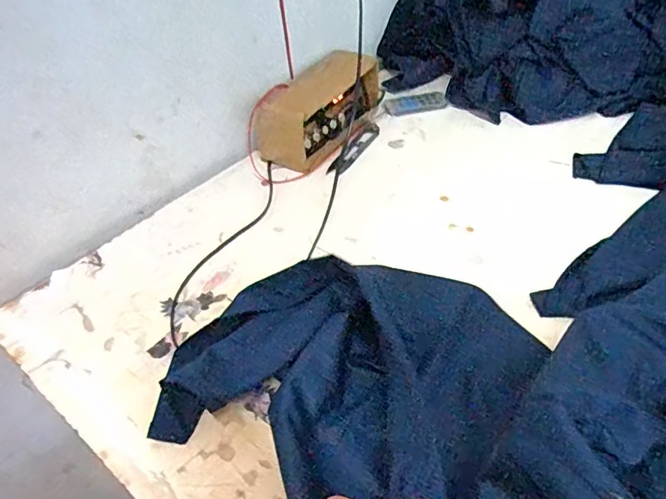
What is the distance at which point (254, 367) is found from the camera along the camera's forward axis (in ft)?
1.43

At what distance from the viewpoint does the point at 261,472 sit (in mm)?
393

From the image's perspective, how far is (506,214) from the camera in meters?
0.58

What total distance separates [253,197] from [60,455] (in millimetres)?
413

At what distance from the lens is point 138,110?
1.896 ft

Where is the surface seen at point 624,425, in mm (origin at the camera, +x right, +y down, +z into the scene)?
(184, 111, 337)

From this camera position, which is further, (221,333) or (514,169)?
(514,169)

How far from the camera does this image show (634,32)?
0.69m

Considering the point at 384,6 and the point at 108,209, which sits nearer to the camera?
the point at 108,209

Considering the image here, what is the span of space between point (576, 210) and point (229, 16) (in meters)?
0.45

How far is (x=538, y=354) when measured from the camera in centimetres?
40.2

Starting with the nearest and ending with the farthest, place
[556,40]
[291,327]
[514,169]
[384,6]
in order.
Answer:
[291,327]
[514,169]
[556,40]
[384,6]

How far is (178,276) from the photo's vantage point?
1.785ft

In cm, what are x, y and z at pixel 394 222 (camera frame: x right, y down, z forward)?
(6.8, -2.9, 58.4)

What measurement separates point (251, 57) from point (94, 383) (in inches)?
16.44

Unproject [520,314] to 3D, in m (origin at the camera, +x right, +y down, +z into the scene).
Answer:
(0.168, 0.058, 0.479)

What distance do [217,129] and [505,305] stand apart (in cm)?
40.0

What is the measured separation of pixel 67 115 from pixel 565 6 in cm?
63.5

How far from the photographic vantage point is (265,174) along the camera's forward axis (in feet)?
2.15

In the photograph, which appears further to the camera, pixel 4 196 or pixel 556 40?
pixel 556 40

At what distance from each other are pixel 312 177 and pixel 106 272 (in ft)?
0.84

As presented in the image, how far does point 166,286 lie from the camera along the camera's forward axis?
21.13 inches

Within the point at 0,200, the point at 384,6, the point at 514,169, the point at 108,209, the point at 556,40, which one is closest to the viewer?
the point at 0,200
